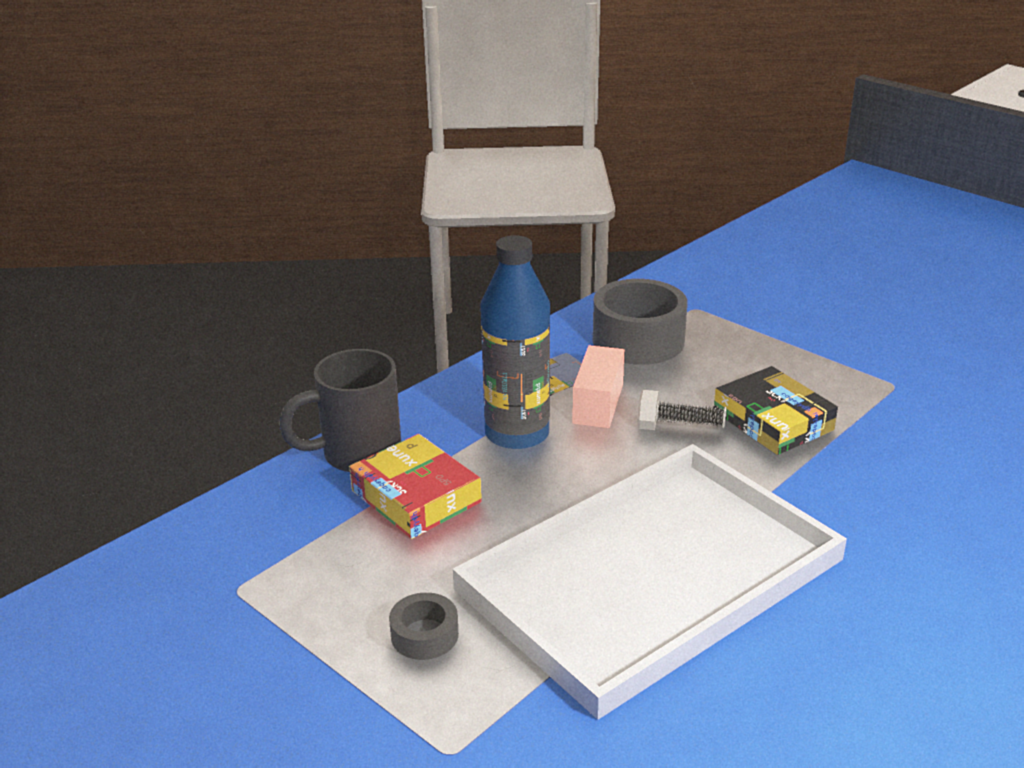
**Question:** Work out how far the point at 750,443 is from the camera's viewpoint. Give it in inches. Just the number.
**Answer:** 41.5

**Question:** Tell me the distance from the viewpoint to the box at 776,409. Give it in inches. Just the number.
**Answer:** 41.4

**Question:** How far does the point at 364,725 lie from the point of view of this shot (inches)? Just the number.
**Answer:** 31.0

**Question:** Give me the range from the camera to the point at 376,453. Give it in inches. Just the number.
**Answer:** 39.5

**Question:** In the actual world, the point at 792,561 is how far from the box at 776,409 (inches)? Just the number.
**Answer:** 7.1

